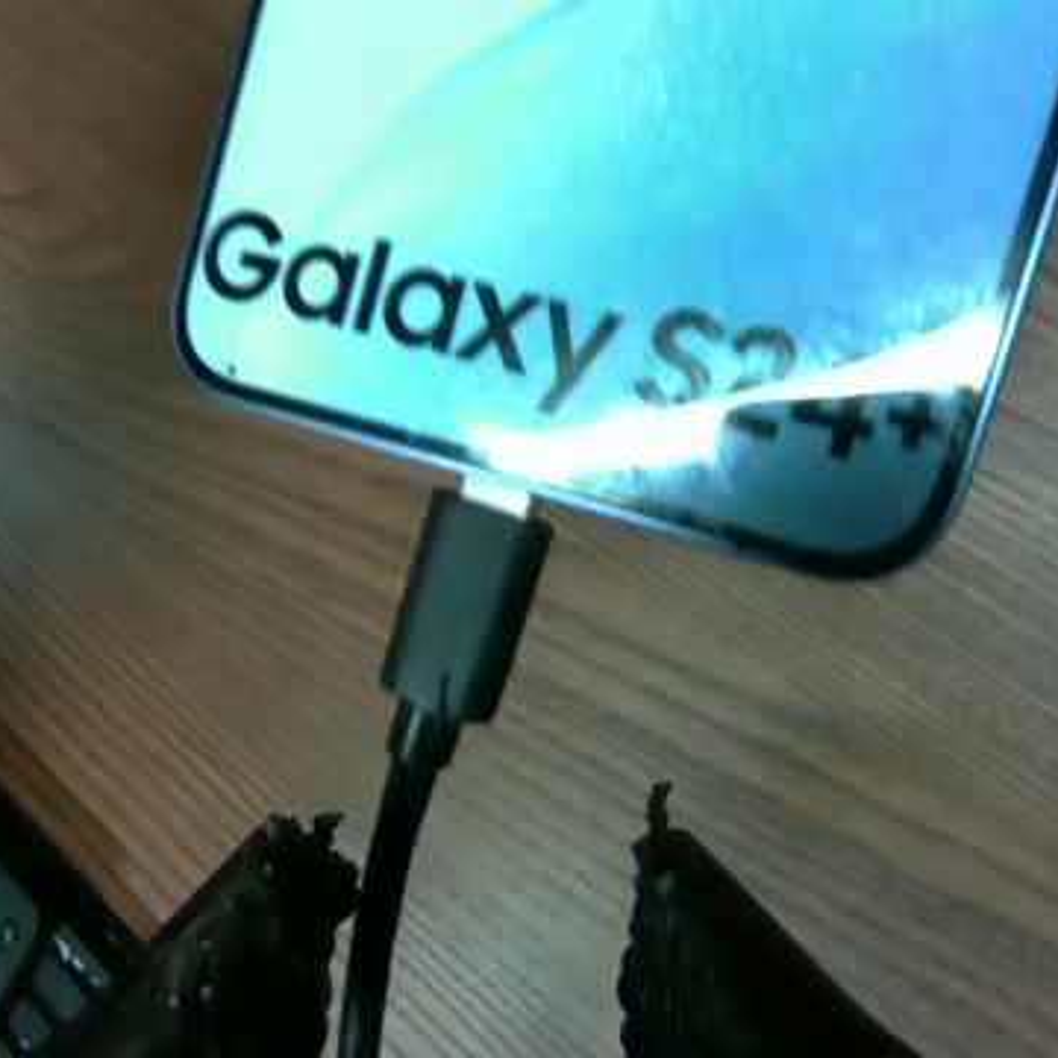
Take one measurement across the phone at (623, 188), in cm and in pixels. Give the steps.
Physical span: about 7.3 cm
Edge pixels: (236, 79), (1025, 303)
Span in the image = sqrt((1025 - 236)^2 + (303 - 79)^2) = 820 px
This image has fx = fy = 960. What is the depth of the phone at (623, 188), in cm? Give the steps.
Distance = focal length * physical span / span in the image = 960 * 7.3 / 820 = 8.5 cm
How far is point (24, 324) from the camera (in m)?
0.38
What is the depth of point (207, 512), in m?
0.34
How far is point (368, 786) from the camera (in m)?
0.30
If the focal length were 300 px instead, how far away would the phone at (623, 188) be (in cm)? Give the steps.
Distance = focal length * physical span / span in the image = 300 * 7.3 / 820 = 2.7 cm
